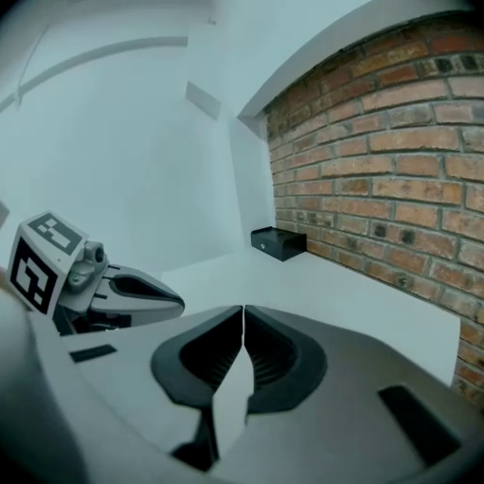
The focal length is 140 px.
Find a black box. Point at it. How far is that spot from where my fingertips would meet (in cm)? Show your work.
Where the fingertips would meet: pixel (239, 305), depth ≈ 10.7 cm
Black box: pixel (279, 242), depth ≈ 54.5 cm
Ahead = object depth - fingertip depth = 54.5 - 10.7 = 43.8 cm
Right of the fingertips ≈ 13.1 cm
Down from the fingertips ≈ -3.7 cm
Total distance = sqrt(ahead^2 + right^2 + down^2) = sqrt(43.8^2 + 13.1^2 + (-3.7)^2) = 45.9 cm
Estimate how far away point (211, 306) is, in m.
0.359
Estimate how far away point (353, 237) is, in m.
0.393
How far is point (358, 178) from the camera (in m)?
0.334
